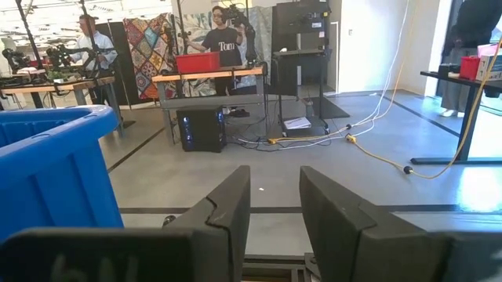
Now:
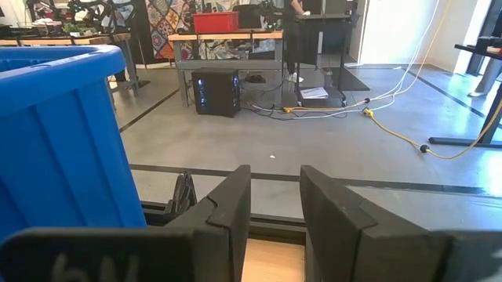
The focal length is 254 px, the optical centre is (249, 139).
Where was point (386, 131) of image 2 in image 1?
[369, 155]
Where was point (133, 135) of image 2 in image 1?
[119, 177]
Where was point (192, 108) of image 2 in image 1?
[178, 146]
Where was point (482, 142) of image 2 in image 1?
[460, 160]
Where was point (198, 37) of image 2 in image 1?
[181, 77]
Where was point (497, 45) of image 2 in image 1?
[456, 70]
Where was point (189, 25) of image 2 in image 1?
[172, 66]
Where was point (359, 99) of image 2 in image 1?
[341, 125]
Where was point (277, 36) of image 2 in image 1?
[257, 72]
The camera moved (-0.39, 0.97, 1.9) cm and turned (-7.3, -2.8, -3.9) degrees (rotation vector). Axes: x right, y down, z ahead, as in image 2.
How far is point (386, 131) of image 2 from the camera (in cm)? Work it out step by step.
Same point in image 1: (369, 155)
Lens distortion: small
Without the rotation = (369, 155) rotated by (7.3, 2.8, 3.9) degrees = (384, 131)
Disparity in x = 384 - 386 = -2 px, too small to triangulate
Depth by eye ≈ 242.5 cm
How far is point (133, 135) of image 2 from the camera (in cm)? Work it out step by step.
Same point in image 1: (119, 177)
Lens distortion: small
Without the rotation = (119, 177) rotated by (7.3, 2.8, 3.9) degrees = (134, 136)
Disparity in x = 134 - 133 = 1 px, too small to triangulate
Depth by eye ≈ 256.1 cm
